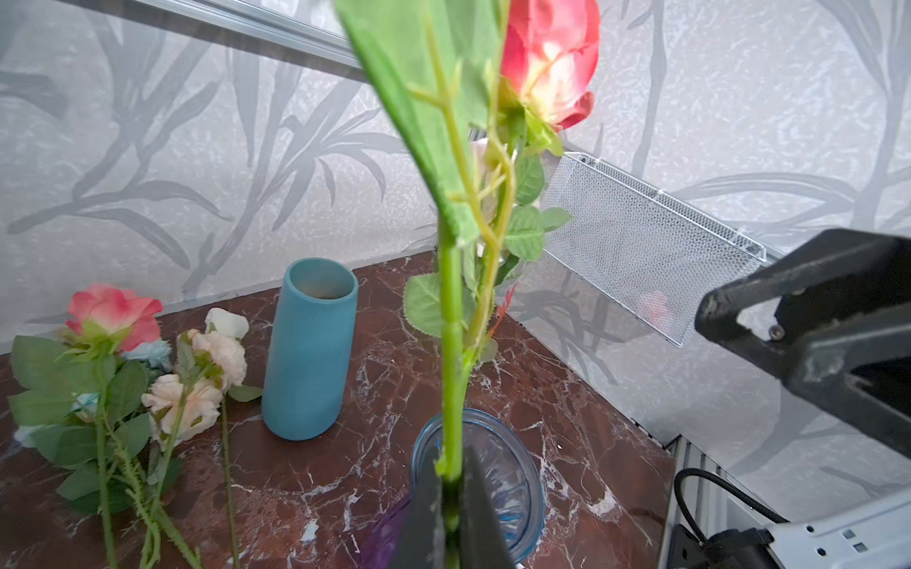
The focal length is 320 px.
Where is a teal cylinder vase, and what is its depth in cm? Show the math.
Position in the image: (302, 406)
Edges: (294, 440), (325, 259)
Size in pixels = √((325 − 294)² + (440 − 259)²) = 184 px
Real size ≈ 21.9 cm
Distance from the camera = focal length × real size ÷ size in pixels = 320 × 21.9 ÷ 184 = 38.1 cm
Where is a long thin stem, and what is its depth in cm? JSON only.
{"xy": [235, 548], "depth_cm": 31.4}
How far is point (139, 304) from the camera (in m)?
0.377
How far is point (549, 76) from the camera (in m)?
0.157
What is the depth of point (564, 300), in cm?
78.1
